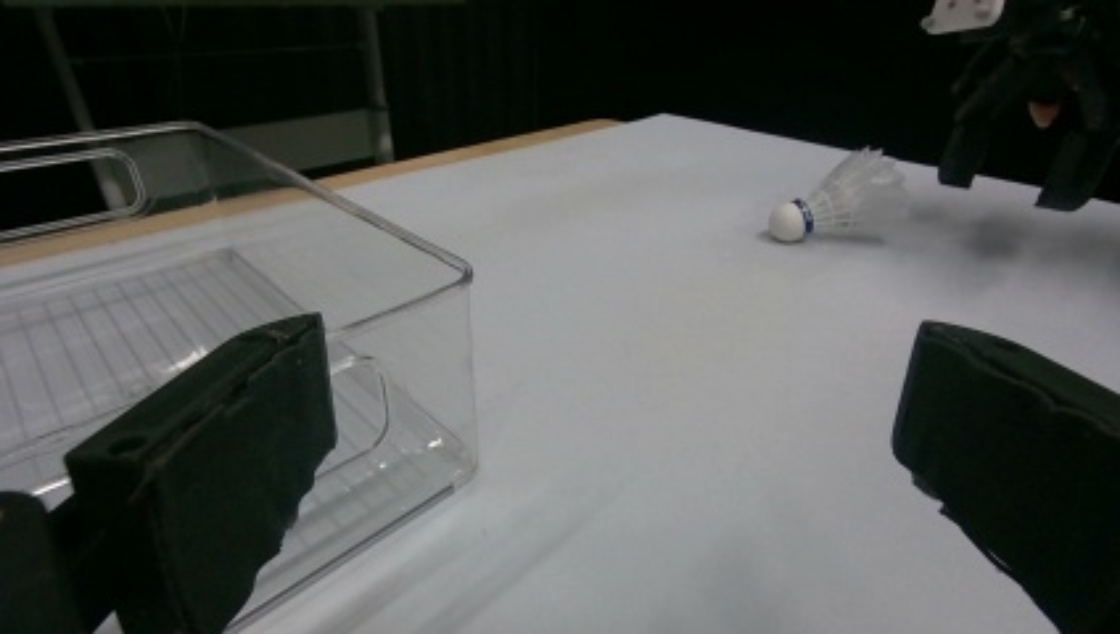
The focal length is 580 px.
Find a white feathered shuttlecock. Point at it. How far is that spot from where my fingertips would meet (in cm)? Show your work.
Where the fingertips would meet: at (608, 355), depth ≈ 11.4 cm
White feathered shuttlecock: at (862, 196), depth ≈ 37.7 cm
Forward = object depth - fingertip depth = 37.7 - 11.4 = 26.3 cm
Right of the fingertips ≈ 19.0 cm
Down from the fingertips ≈ -8.7 cm
Straight-line distance = sqrt(forward^2 + right^2 + down^2) = sqrt(26.3^2 + 19.0^2 + (-8.7)^2) = 33.6 cm
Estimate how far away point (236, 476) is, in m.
0.067
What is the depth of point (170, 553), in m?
0.058
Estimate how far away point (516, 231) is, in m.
0.393
